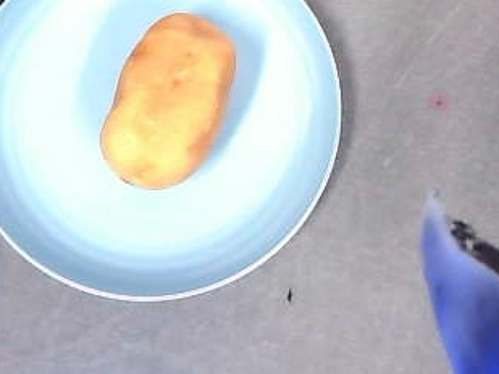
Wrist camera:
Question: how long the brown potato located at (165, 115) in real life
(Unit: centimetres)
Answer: Roughly 9.1 cm at its longest.

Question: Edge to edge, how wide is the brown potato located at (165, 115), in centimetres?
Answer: It measures about 5.3 cm.

